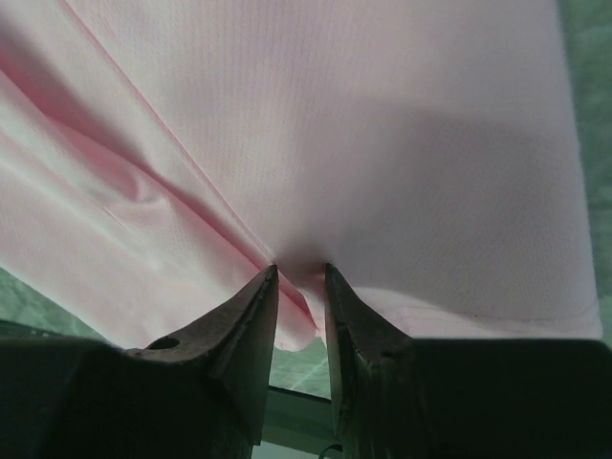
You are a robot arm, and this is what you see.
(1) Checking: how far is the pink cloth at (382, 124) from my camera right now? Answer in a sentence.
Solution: I'd say 10.4 cm.
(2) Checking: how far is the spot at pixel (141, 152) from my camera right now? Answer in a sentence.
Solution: I'd say 13.2 cm.
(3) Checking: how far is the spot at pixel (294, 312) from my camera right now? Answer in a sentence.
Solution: I'd say 16.8 cm.
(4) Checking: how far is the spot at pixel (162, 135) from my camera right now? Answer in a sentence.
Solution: I'd say 12.4 cm.
